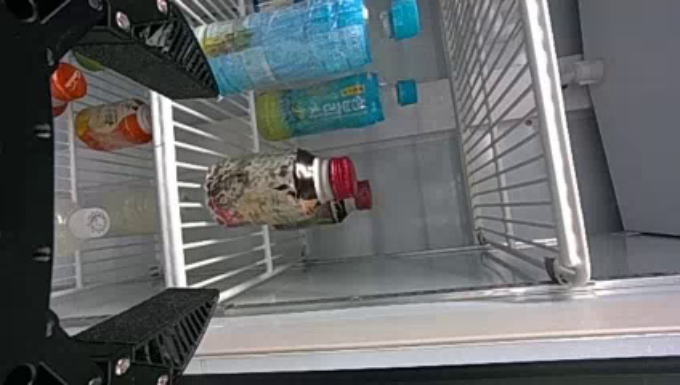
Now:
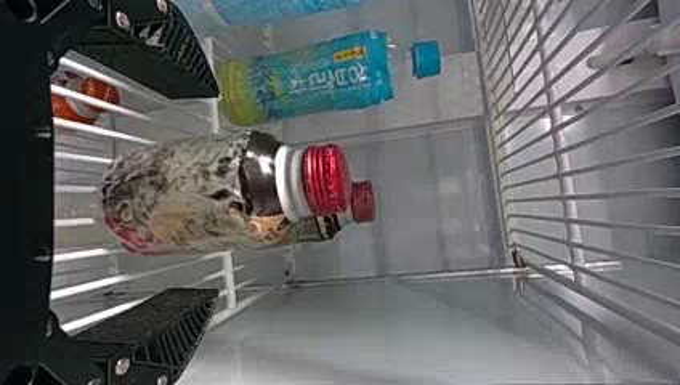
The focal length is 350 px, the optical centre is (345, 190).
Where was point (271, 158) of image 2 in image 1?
[310, 165]
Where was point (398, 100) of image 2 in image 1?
[388, 120]
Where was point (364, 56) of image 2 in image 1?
[363, 92]
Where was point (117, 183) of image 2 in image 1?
[216, 181]
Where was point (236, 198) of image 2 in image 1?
[291, 189]
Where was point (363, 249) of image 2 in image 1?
[362, 234]
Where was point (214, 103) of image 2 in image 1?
[254, 125]
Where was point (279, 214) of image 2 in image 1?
[315, 198]
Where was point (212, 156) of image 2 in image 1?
[275, 164]
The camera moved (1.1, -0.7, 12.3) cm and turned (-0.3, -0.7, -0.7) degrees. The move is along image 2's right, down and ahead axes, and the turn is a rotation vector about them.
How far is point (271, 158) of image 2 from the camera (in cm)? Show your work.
In image 1: (310, 165)
Lens distortion: small
With the camera's turn undone = (310, 165) rotated by (0.3, 0.7, 0.7) degrees = (315, 163)
Parallax in x = 315 - 271 = 44 px
Pixels from centre = 315 - 345 = -30 px
Depth = (focal length · move right - pixels from centre · move ahead) / parallax = (350 · 1.1 - (-30) · 12.3) / 44 = (385 - (-369)) / 44 = 754 / 44 = 17.1 cm
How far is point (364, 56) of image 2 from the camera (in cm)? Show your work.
In image 1: (363, 92)
Lens distortion: small
With the camera's turn undone = (363, 92) rotated by (0.3, 0.7, 0.7) degrees = (369, 90)
Parallax in y = 90 - 56 = 34 px
Pixels from centre = 90 - 190 = -100 px
Depth = (focal length · move down - pixels from centre · move ahead) / parallax = (350 · (-0.7) - (-100) · 12.3) / 34 = (-245 - (-1230)) / 34 = 985 / 34 = 29.0 cm
